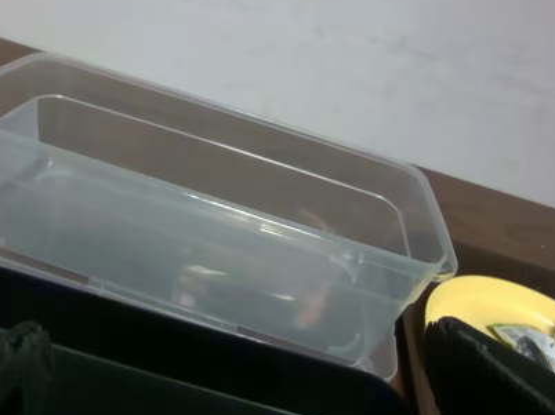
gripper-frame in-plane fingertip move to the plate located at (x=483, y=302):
208 millimetres to the right / 181 millimetres down
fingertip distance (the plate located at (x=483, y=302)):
354 millimetres
